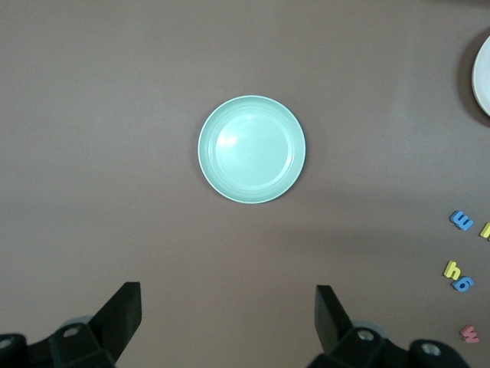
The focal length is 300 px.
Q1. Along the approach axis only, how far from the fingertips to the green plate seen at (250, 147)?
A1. 416 mm.

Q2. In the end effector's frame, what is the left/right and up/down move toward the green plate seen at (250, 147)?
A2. 16 mm right; 102 mm up.

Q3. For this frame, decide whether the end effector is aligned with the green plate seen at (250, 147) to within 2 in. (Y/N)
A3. N

